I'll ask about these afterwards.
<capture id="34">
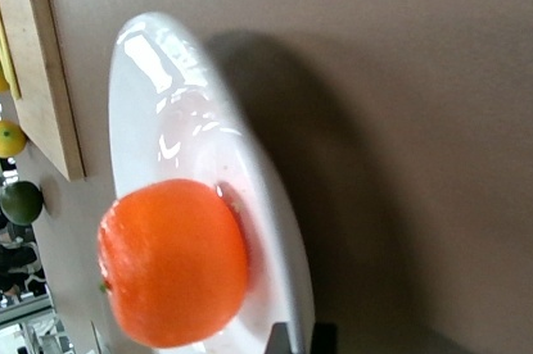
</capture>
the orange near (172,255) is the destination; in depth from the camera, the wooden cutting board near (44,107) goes closer
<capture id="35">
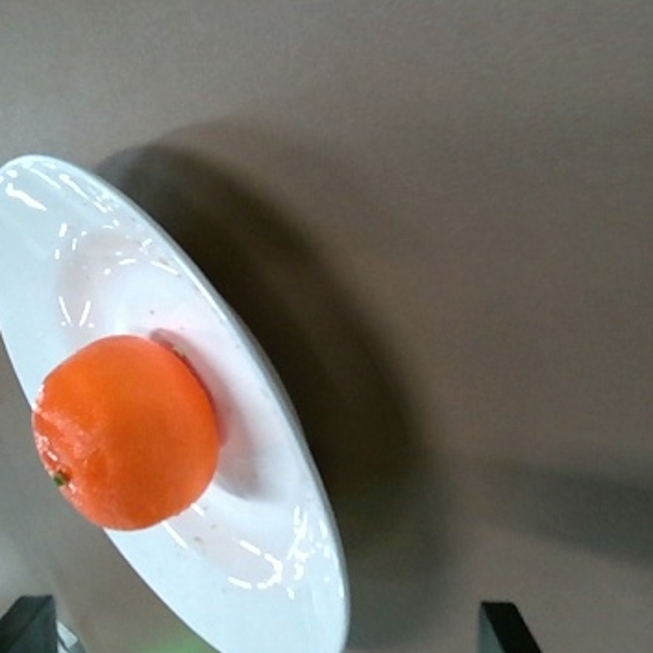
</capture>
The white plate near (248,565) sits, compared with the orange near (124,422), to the right in the photo.
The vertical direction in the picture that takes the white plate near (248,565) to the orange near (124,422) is up.
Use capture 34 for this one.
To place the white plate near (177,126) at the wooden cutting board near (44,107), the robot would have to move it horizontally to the left in the image.
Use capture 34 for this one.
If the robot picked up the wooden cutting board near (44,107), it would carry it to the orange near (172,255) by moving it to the right in the frame.
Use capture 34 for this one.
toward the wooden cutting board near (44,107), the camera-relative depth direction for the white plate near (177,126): farther
